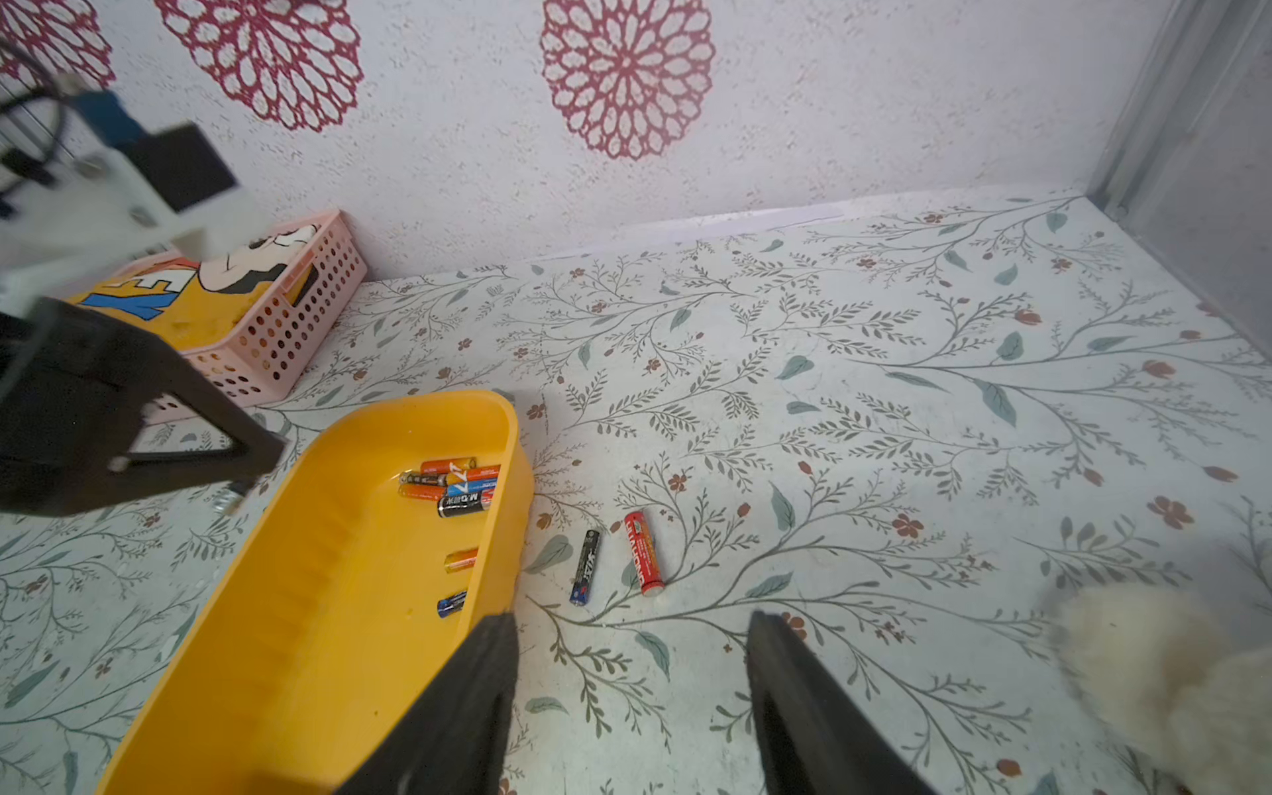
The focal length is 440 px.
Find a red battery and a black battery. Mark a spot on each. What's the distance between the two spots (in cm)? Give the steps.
Red battery: at (642, 550), depth ≈ 27.0 cm
Black battery: at (585, 568), depth ≈ 27.5 cm
Offset in the image plane ≈ 3.7 cm
Depth offset = 27.5 − 27.0 = 0.5 cm
Distance = √(offset in the image plane² + depth offset²) = √(3.7² + 0.5²) = 3.7 cm
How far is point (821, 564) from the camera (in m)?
0.255
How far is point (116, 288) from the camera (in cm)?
51.1
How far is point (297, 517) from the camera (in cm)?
29.8
